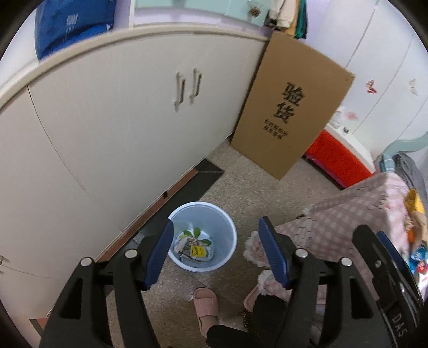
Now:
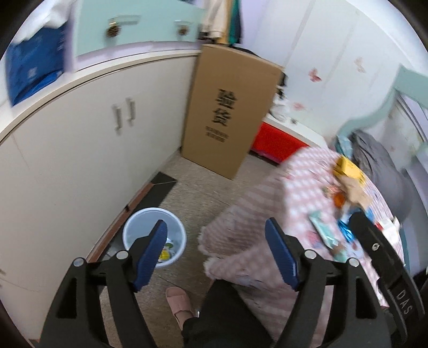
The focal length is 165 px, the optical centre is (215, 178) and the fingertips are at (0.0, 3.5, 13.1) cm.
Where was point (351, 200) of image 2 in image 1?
[423, 237]
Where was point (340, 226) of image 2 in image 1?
[409, 261]
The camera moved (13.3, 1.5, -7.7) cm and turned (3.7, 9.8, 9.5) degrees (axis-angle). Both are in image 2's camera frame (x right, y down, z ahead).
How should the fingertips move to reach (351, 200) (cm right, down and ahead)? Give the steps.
Same point in image 1: (423, 237)
Lens distortion: too large to triangulate
Depth by eye ≈ 21.7 cm
Right of the camera ≈ 24.4 cm
Down from the camera ≈ 3.8 cm
From the fingertips = (right, down, depth) - fingertips = (24.4, 3.8, 21.7) - (0.0, 3.5, 13.1) = (24.4, 0.3, 8.6) cm
Would the fingertips close on that exact spot? no
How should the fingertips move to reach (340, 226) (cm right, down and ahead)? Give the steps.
Same point in image 1: (409, 261)
Lens distortion: too large to triangulate
Depth by eye ≈ 22.3 cm
Right of the camera ≈ 22.3 cm
Down from the camera ≈ 8.6 cm
From the fingertips = (right, down, depth) - fingertips = (22.3, 8.6, 22.3) - (0.0, 3.5, 13.1) = (22.3, 5.1, 9.2) cm
Would the fingertips close on that exact spot? no
